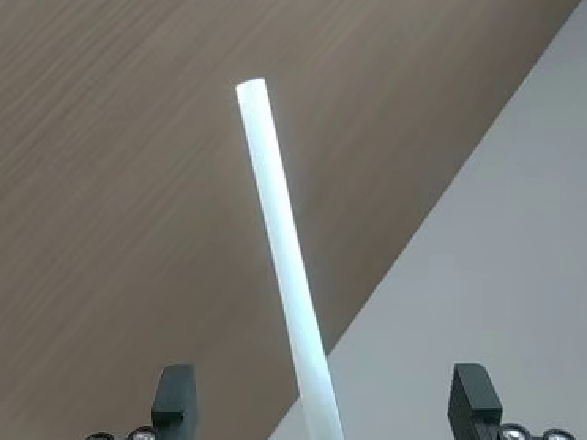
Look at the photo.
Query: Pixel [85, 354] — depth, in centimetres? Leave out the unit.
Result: 42.6
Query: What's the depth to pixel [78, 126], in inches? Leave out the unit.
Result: 14.2
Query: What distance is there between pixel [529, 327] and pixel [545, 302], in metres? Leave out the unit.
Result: 0.029
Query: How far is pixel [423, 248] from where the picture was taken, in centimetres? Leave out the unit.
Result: 64.1
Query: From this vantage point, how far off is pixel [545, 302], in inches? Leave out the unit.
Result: 22.7
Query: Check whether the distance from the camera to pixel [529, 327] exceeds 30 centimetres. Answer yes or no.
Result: Yes.
